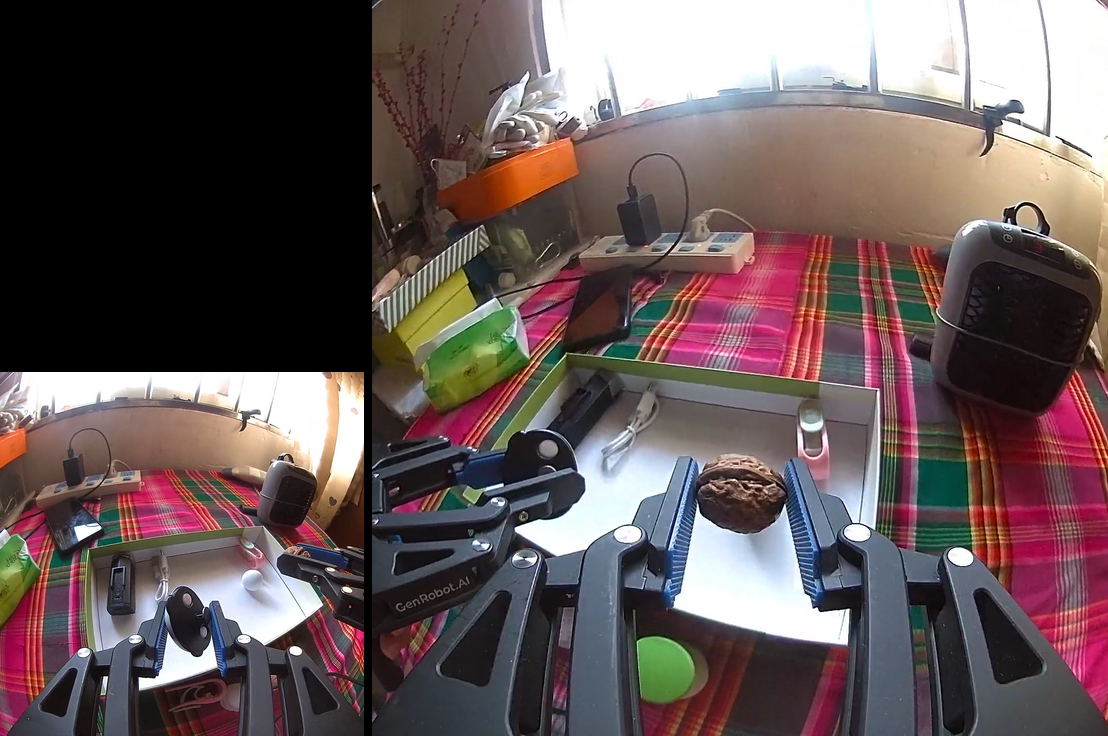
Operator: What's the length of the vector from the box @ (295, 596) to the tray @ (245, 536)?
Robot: 4.5 inches
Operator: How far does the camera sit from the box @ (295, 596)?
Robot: 7.5 inches
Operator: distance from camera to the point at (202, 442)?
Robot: 17.9 inches
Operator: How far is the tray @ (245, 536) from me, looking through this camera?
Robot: 9.4 inches
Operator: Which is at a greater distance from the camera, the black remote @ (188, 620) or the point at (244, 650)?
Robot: the black remote @ (188, 620)
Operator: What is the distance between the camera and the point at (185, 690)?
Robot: 4.2 inches
